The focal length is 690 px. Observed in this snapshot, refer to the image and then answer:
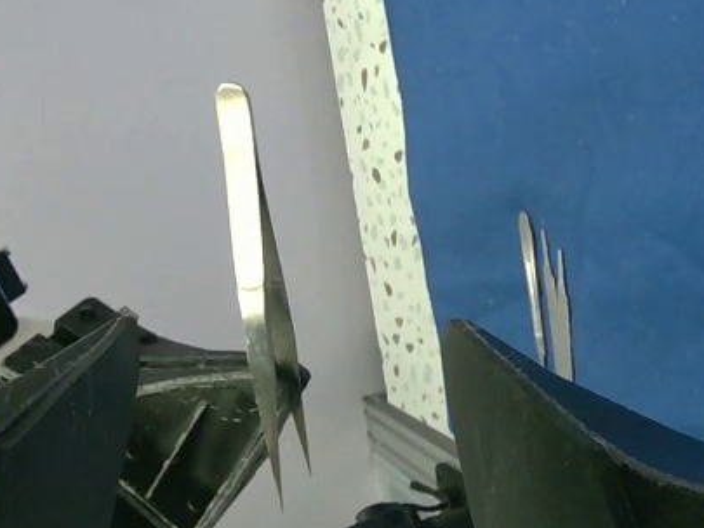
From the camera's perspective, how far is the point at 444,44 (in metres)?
0.55

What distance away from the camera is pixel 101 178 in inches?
29.98

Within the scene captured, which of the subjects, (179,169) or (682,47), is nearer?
(682,47)

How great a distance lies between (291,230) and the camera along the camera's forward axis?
0.85 metres

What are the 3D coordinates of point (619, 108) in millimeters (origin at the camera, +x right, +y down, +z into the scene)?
(151, -89, 398)

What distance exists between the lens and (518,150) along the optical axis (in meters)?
0.49

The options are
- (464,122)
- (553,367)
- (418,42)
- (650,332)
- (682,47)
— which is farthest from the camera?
(418,42)

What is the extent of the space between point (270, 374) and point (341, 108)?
2.060 feet

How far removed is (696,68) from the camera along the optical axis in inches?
13.67

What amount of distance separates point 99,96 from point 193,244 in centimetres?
20.1

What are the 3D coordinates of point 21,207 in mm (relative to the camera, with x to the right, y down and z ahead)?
(-367, -63, 731)

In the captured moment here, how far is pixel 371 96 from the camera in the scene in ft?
2.33

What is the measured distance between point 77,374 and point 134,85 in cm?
73.4

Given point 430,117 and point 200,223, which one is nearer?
point 430,117

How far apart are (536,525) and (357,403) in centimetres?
81.5

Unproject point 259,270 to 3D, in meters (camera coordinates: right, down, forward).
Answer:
(-0.025, 0.002, 0.186)

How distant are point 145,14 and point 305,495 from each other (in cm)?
62.3

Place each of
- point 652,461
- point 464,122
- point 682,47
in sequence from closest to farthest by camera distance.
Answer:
point 652,461 < point 682,47 < point 464,122

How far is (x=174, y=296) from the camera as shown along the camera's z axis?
0.80 metres

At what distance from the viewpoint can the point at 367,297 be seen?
888mm

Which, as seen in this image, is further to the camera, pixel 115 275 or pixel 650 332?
pixel 115 275

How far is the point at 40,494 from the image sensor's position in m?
0.09
